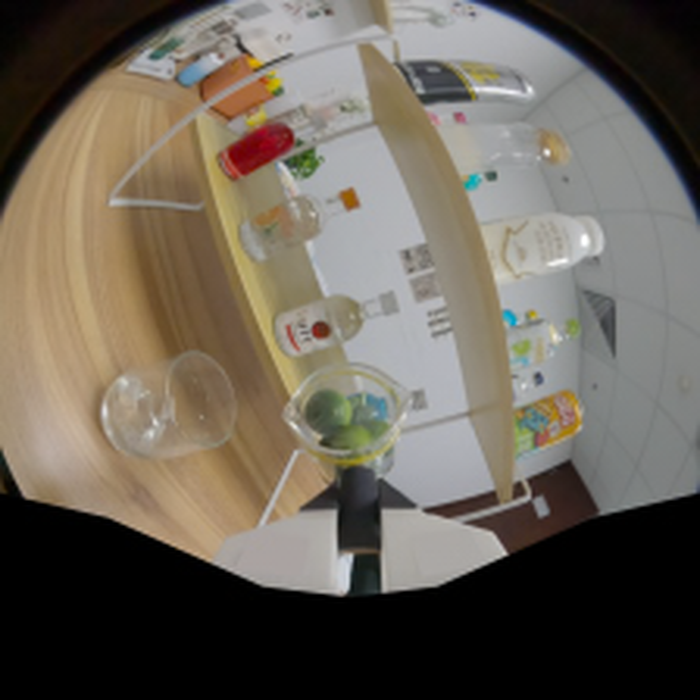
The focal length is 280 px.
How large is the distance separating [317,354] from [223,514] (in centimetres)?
23.3

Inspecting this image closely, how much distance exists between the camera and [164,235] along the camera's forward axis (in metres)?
0.284

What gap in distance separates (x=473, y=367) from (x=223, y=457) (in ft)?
1.067

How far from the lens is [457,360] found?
2.068 metres

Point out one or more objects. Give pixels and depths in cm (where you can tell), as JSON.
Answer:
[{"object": "shelf", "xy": [254, 282], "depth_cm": 20.3}, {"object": "small clear cup", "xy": [348, 420]}, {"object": "empty glass", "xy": [167, 404]}, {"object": "table", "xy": [79, 282]}]

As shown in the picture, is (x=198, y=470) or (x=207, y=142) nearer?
(x=207, y=142)

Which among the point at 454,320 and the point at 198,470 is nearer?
the point at 198,470

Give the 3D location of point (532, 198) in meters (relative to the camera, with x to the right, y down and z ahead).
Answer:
(1.452, -1.223, 1.526)

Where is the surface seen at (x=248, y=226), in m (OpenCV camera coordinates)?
(-0.081, -0.100, 0.190)

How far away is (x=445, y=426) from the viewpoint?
2.277m

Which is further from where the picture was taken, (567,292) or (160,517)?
(567,292)

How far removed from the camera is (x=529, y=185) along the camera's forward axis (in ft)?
4.902

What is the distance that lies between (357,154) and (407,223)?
2.216 feet

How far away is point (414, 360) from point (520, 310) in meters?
0.973

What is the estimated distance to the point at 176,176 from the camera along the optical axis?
0.307 m

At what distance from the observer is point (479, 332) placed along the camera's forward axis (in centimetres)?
21.3

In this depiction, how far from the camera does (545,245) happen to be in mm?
156

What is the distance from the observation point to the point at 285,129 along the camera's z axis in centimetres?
16.6
